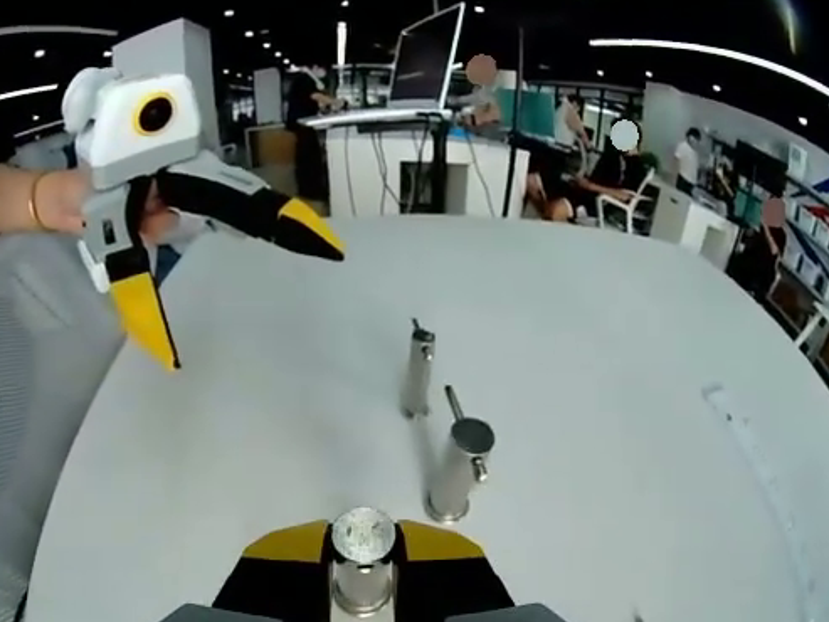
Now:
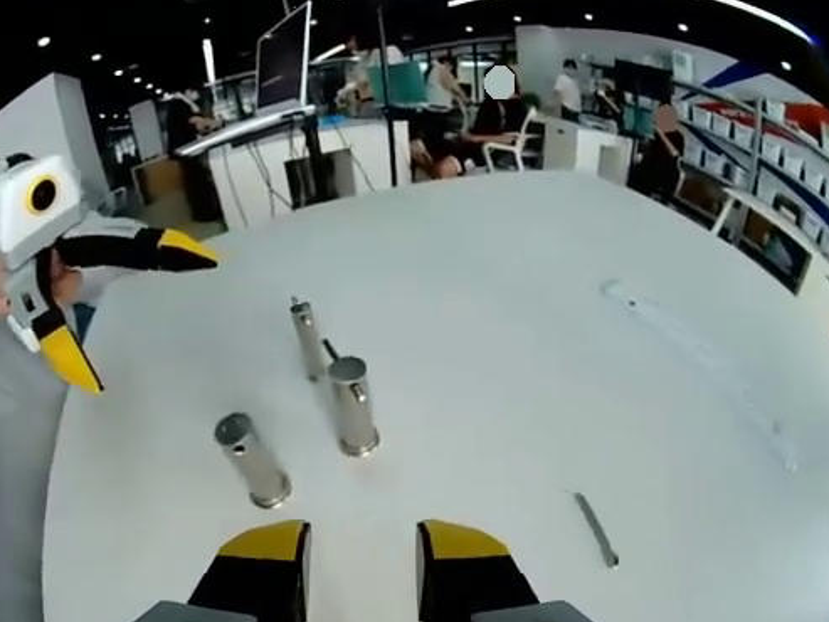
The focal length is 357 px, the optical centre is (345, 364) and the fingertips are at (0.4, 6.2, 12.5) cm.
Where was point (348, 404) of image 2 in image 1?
[459, 473]
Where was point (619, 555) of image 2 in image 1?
out of view
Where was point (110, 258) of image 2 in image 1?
[217, 210]
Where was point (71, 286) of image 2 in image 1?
[163, 226]
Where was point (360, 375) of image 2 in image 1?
[486, 448]
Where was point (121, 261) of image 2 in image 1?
[230, 218]
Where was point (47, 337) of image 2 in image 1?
[122, 281]
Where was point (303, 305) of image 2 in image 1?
[426, 334]
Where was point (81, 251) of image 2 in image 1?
[185, 192]
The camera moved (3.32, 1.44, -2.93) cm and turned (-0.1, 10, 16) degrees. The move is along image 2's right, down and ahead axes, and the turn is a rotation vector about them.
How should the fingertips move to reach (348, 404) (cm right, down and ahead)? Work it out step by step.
Match in image 1: (459, 473)
Lens distortion: too large to triangulate
Depth: about 18.1 cm
Right of the camera = (x - centre x) * depth / focal length = (348 - 345) * 18.1 / 357 = 0.2 cm
Down from the camera = (y - centre y) * depth / focal length = (404 - 364) * 18.1 / 357 = 2.0 cm
Offset = (right, down, depth) - fingertips = (0.2, 2.0, 18.1) - (0.4, 6.2, 12.5) = (-0.2, -4.2, 5.6) cm
Would the fingertips close on that exact spot? no
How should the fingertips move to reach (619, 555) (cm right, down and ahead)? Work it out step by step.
Match in image 1: out of view, so can't triangulate
Depth: about 13.3 cm
Right of the camera: about 15.4 cm
Down from the camera: about 10.8 cm
Offset = (right, down, depth) - fingertips = (15.4, 10.8, 13.3) - (0.4, 6.2, 12.5) = (15.0, 4.6, 0.8) cm
Would the fingertips close on that exact spot? no
